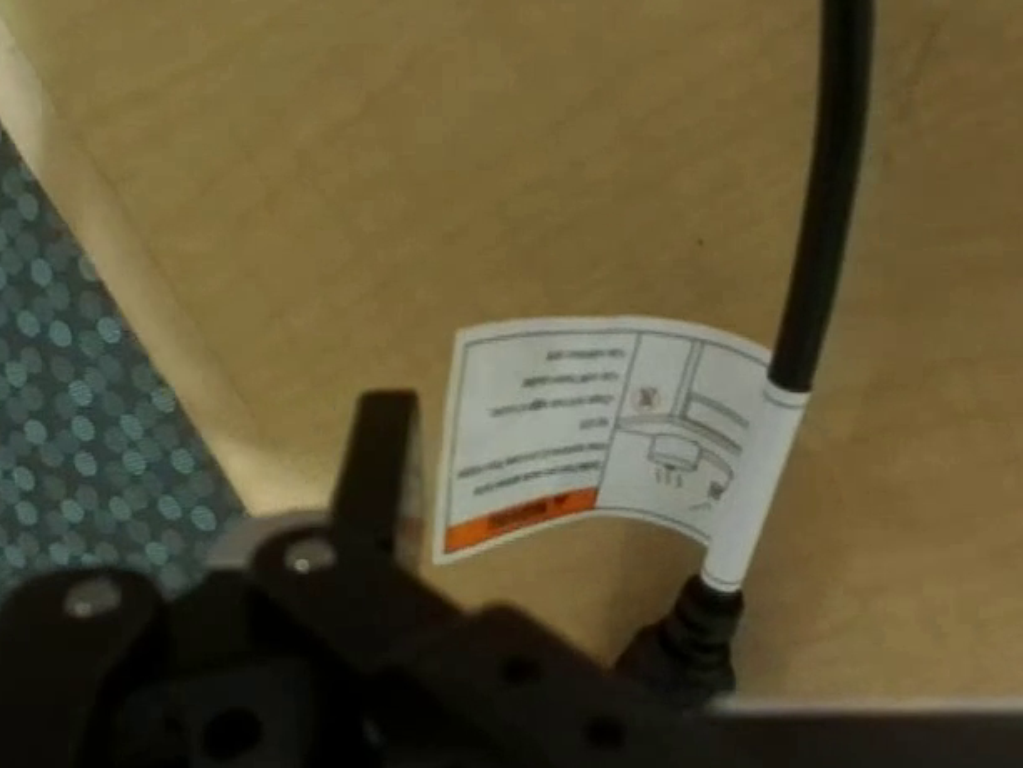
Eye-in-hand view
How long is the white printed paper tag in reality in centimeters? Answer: 6.1
